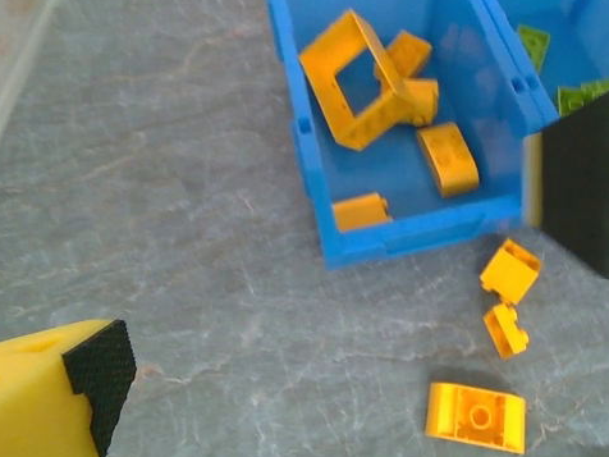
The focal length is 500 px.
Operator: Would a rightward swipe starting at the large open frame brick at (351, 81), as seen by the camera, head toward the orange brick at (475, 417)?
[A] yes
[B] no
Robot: A
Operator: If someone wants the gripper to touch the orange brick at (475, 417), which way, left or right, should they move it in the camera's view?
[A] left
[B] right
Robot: B
